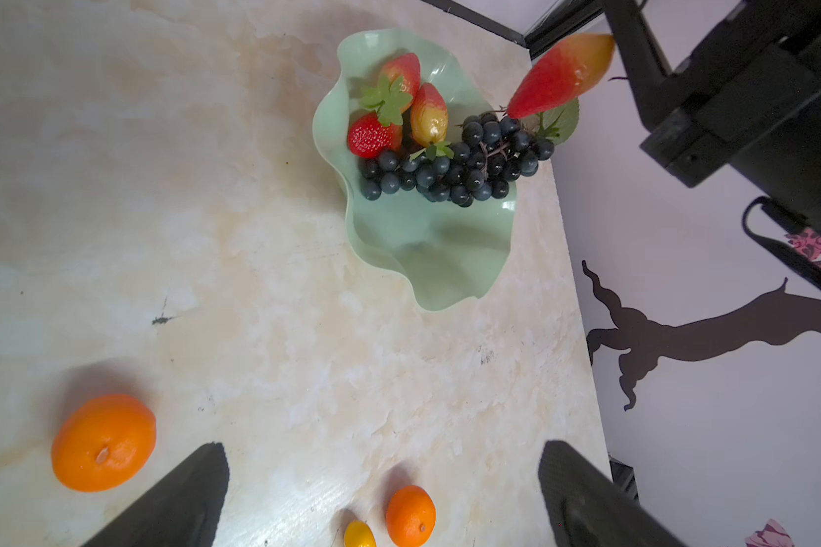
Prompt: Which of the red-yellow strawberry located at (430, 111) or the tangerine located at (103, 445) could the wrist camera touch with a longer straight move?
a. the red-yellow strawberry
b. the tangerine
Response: a.

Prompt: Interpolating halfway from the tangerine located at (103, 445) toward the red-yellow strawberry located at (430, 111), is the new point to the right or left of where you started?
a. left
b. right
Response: b.

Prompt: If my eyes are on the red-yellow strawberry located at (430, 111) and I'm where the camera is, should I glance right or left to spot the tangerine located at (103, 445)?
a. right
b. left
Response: b.

